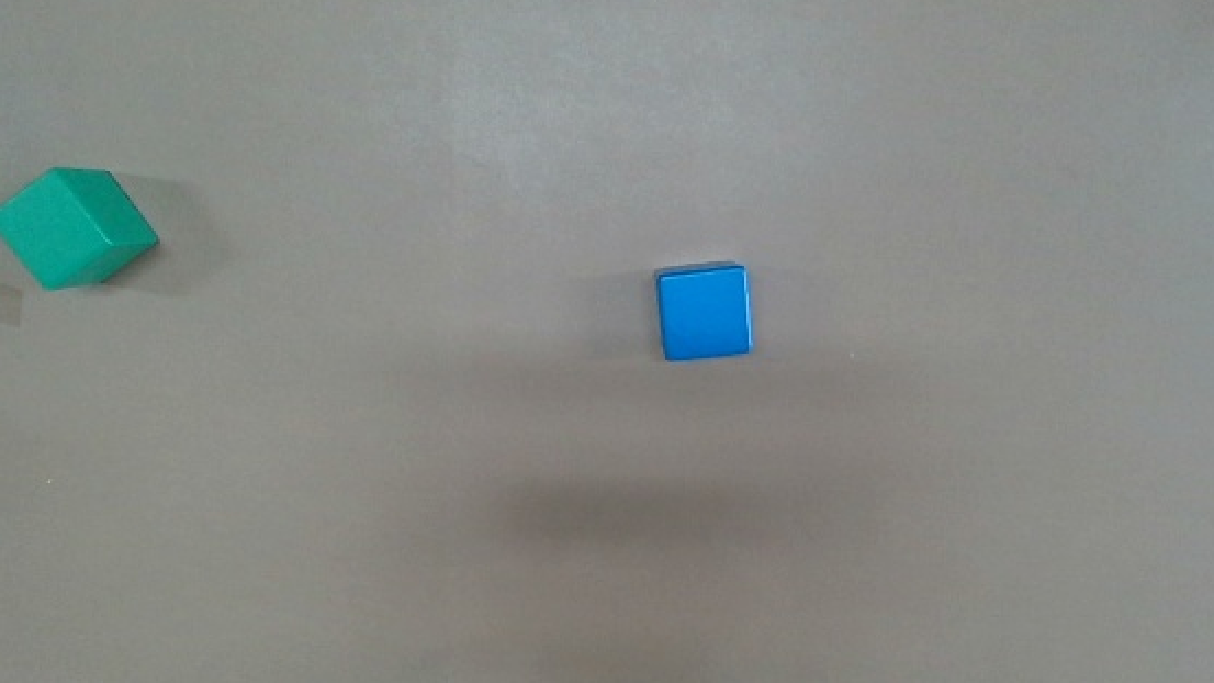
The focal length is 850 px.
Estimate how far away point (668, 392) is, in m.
0.537
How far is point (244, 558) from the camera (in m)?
0.559
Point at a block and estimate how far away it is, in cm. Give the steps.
Position in the image: (71, 225)
Edge pixels: (24, 264), (123, 191)
Span in pixels = √((123 - 24)² + (264 - 191)²) = 123 px
Real span ≈ 6.7 cm
Depth = focal length · real span / span in pixels = 850 · 6.7 / 123 = 46.3 cm
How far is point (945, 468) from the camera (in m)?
0.553
